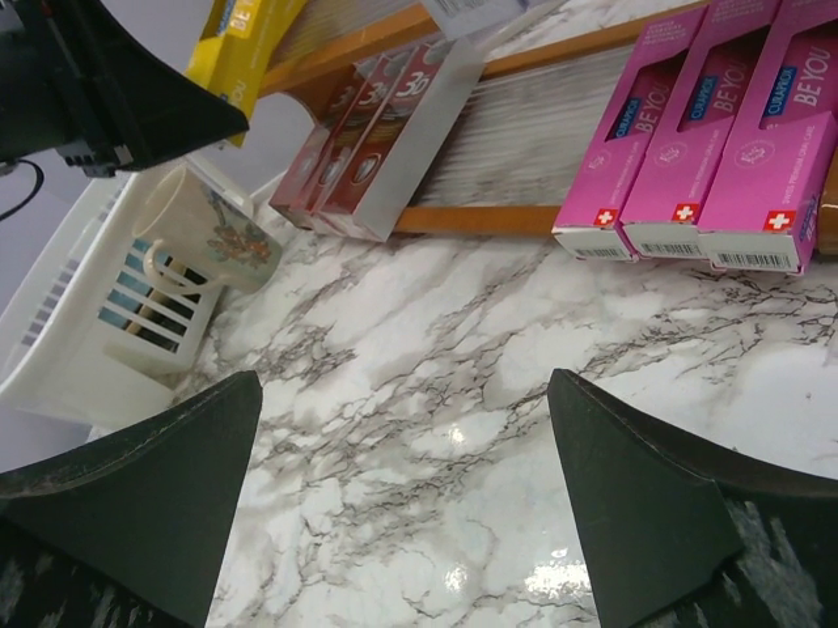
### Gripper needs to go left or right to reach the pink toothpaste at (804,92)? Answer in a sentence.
The answer is right.

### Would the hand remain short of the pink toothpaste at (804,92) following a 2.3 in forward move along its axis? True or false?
True

